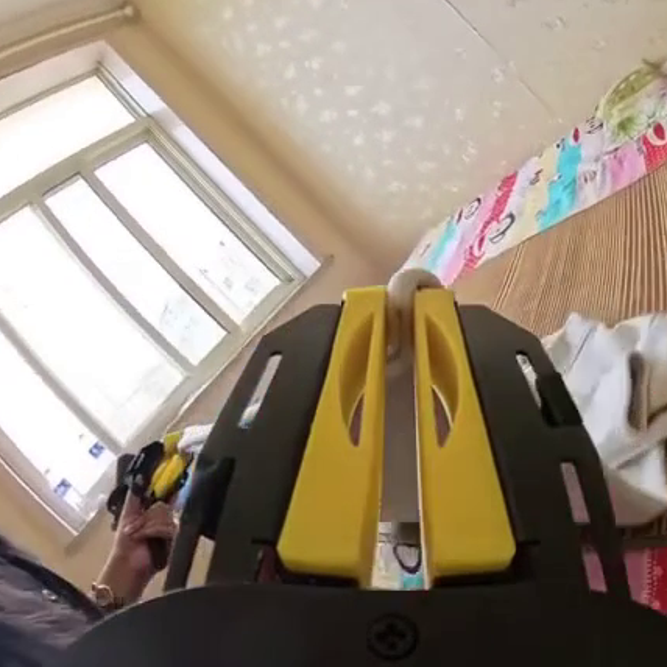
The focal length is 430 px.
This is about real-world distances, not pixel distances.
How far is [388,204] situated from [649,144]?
1596mm

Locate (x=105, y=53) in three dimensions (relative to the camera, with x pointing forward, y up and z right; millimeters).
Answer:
(2440, 1877, -1645)

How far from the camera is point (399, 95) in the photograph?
1928 millimetres

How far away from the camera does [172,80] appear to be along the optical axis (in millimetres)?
2501

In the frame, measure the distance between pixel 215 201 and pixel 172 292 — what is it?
26.19 inches

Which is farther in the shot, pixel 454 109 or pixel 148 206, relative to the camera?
pixel 148 206

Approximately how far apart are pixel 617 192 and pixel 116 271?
242.0 cm

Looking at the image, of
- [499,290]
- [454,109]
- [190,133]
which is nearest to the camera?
[499,290]

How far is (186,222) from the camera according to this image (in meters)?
2.604

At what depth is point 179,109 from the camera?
8.150 ft

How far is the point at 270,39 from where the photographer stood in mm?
2088

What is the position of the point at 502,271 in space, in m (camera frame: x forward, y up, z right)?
(1.165, 0.172, 0.479)

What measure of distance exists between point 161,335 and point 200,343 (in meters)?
0.225

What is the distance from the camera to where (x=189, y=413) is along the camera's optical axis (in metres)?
2.197

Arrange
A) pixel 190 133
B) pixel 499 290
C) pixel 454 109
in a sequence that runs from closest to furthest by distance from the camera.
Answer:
1. pixel 499 290
2. pixel 454 109
3. pixel 190 133

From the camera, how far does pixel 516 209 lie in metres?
1.445

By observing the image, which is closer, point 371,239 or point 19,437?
point 19,437

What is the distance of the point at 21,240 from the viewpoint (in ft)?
6.930

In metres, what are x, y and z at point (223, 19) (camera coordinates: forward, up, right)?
(2.137, 1.819, -0.701)

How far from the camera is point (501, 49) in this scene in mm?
1506

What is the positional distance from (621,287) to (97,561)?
235.2 cm

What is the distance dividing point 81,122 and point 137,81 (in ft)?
1.514

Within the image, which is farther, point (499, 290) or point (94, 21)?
point (94, 21)
